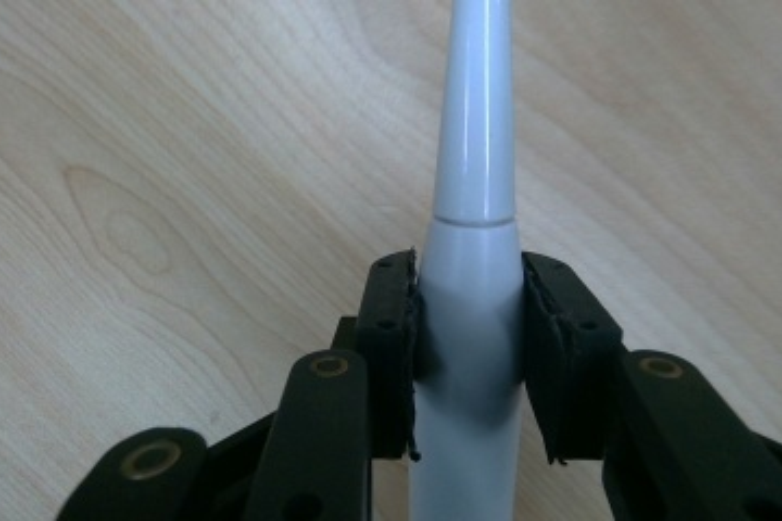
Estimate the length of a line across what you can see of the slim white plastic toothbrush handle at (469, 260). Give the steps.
Physical span ≈ 1.8 cm
Edges: (425, 258), (520, 263)
Span in the image = √((520 - 425)² + (263 - 258)²) = 95 px
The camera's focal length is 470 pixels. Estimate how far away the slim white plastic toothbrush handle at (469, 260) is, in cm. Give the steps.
Distance from the camera = focal length · physical span / span in the image = 470 · 1.8 / 95 = 8.9 cm
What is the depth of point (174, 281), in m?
0.15
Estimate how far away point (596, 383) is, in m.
0.07
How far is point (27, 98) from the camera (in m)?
0.15
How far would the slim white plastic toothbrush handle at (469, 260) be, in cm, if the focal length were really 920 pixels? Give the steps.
Distance from the camera = focal length · physical span / span in the image = 920 · 1.8 / 95 = 17.4 cm
